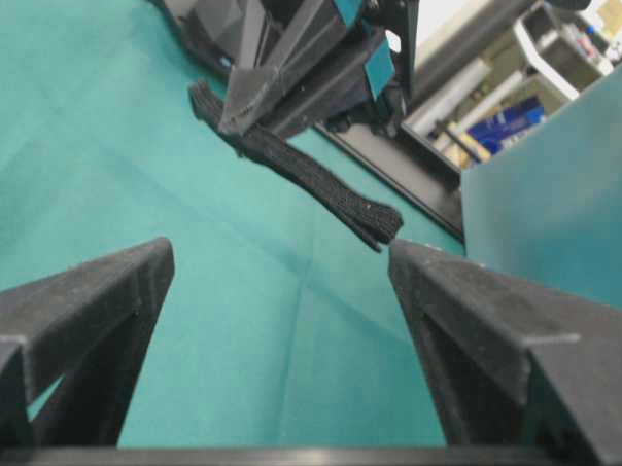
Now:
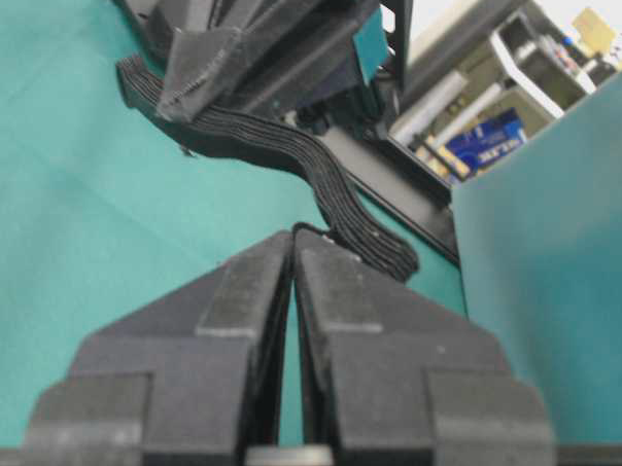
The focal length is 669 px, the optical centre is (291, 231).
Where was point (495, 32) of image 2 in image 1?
[519, 20]
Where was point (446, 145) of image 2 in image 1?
[468, 131]
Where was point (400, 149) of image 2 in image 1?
[416, 139]
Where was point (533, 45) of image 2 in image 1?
[556, 34]
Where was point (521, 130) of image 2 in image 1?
[543, 116]
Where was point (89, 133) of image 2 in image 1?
[138, 123]
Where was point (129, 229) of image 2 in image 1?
[173, 205]
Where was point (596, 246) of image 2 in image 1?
[587, 226]
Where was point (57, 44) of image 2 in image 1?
[109, 45]
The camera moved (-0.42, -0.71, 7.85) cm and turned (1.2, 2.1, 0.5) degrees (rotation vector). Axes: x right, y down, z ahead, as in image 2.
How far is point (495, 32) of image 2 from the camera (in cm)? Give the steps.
In image 1: (519, 20)
Lens distortion: small
Corrected for the turn = (519, 20) rotated by (-1.2, -2.1, -0.5) degrees = (489, 36)
Disparity in x = 489 - 495 = -6 px, too small to triangulate
Depth by eye ≈ 274.5 cm
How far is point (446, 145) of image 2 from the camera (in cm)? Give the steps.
In image 1: (468, 131)
Lens distortion: small
Corrected for the turn = (468, 131) rotated by (-1.2, -2.1, -0.5) degrees = (441, 145)
Disparity in x = 441 - 446 = -5 px, too small to triangulate
Depth by eye ≈ 283.9 cm
